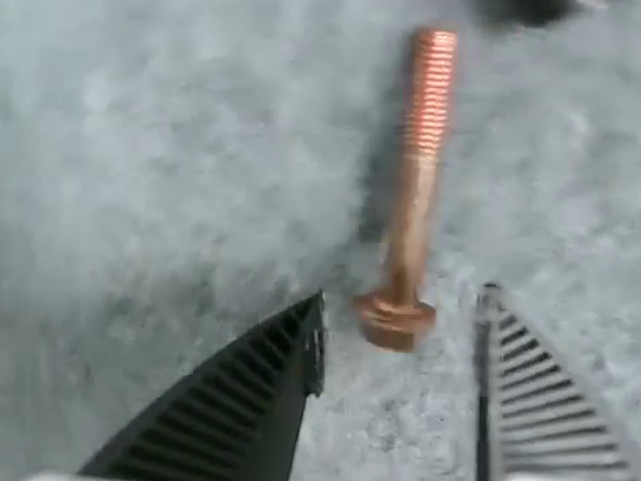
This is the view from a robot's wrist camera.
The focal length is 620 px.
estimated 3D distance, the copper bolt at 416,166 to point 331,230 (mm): 31
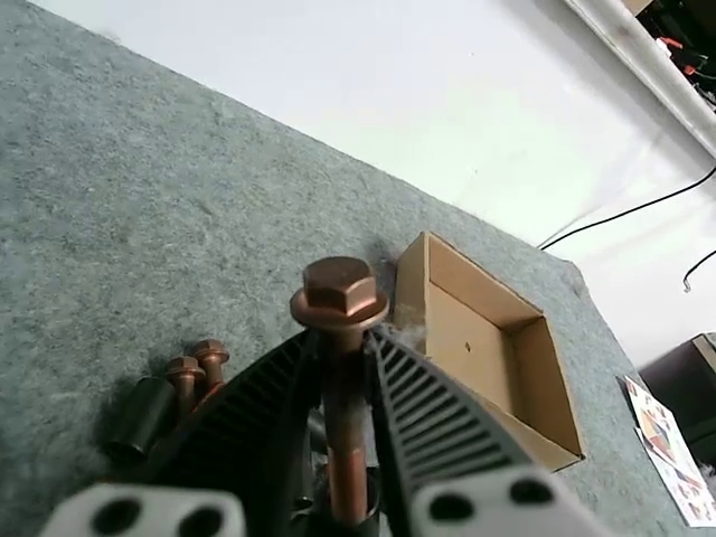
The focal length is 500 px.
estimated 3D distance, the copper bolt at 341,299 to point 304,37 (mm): 393
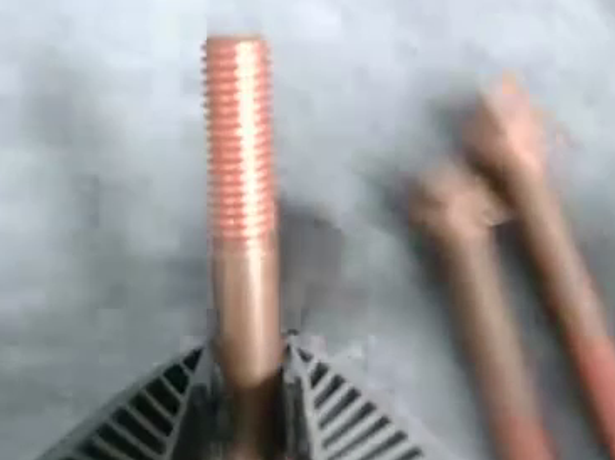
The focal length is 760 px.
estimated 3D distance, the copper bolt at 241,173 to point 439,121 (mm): 52
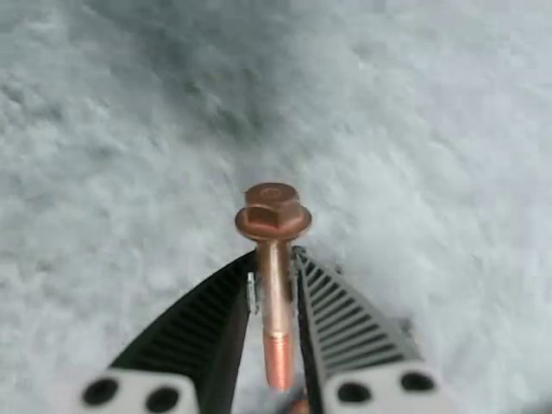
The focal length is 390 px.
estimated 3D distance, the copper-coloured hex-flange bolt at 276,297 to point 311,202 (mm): 62
